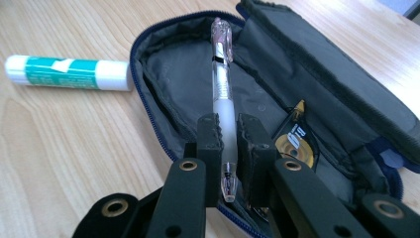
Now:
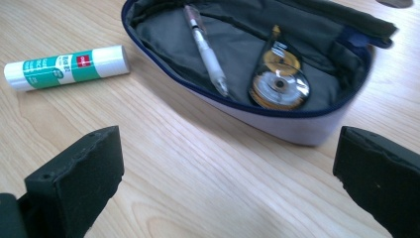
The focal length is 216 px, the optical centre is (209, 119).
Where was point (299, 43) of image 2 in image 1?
[323, 128]
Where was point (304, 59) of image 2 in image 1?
[322, 148]
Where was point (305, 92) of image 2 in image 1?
hidden
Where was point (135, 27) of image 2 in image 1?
[147, 57]
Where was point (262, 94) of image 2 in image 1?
hidden
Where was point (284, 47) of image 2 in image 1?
[302, 133]
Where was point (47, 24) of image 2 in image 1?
[63, 23]
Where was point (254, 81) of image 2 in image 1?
hidden
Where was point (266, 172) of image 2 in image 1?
out of view
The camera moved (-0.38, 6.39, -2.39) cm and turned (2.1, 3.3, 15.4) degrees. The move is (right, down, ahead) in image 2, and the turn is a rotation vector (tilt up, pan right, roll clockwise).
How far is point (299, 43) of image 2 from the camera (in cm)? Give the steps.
Same point in image 1: (323, 128)
Lens distortion: small
With the camera's turn undone = (323, 128) rotated by (-2.1, -3.3, -15.4) degrees = (307, 107)
Parallax in y = 107 - 43 = 64 px
Pixels from centre = 107 - 119 = -12 px
Depth = (focal length * move down - pixels from centre * move ahead) / parallax = (216 * 6.39 - (-12) * (-2.39)) / 64 = (1380.24 - 28.68) / 64 = 1351.56 / 64 = 21.1 cm
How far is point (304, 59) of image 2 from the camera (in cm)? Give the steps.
Same point in image 1: (322, 148)
Lens distortion: small
With the camera's turn undone = (322, 148) rotated by (-2.1, -3.3, -15.4) degrees = (312, 126)
Parallax in y = 126 - 59 = 67 px
Pixels from centre = 126 - 119 = 7 px
Depth = (focal length * move down - pixels from centre * move ahead) / parallax = (216 * 6.39 - 7 * (-2.39)) / 67 = (1380.24 - (-16.73)) / 67 = 1396.97 / 67 = 20.9 cm
